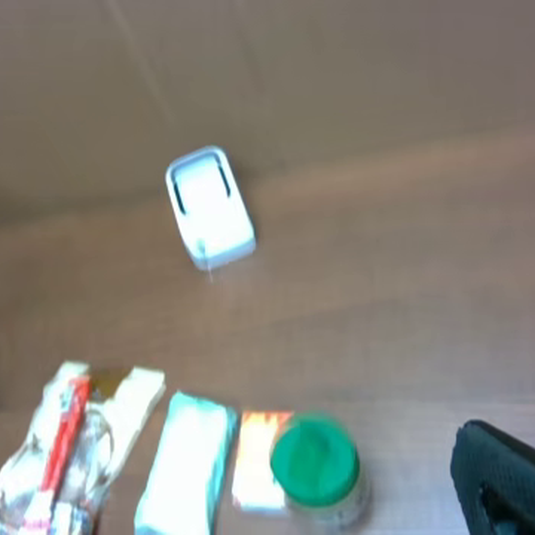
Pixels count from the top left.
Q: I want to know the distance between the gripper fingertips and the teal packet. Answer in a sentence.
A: The gap from the gripper tips to the teal packet is around 39 cm.
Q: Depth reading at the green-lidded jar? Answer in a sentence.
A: The green-lidded jar has a depth from the camera of 36 cm.
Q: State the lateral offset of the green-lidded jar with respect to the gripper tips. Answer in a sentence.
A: The arm's lateral step to align the jaws with the green-lidded jar is 7 cm to the right.
